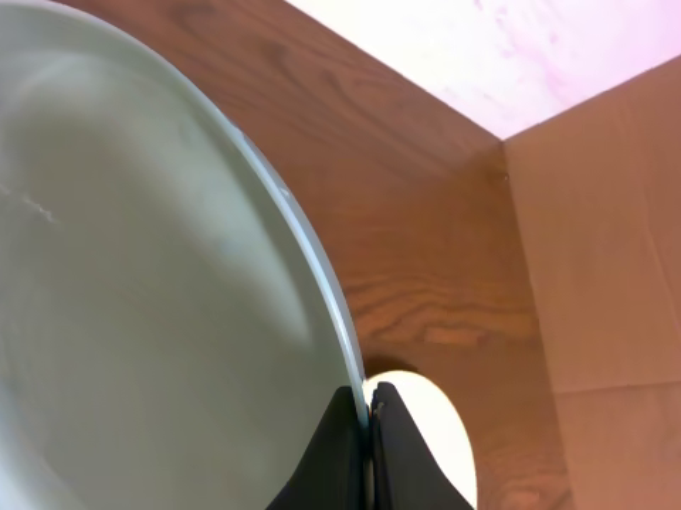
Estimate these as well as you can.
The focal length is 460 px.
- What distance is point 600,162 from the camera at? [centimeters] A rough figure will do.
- 64 centimeters.
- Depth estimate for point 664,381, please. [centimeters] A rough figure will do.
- 54 centimeters.
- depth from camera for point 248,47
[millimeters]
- 431 millimeters.
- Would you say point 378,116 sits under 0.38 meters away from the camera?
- No.
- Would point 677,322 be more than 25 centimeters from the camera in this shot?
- Yes.
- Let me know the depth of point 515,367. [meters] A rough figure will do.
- 0.59 meters.
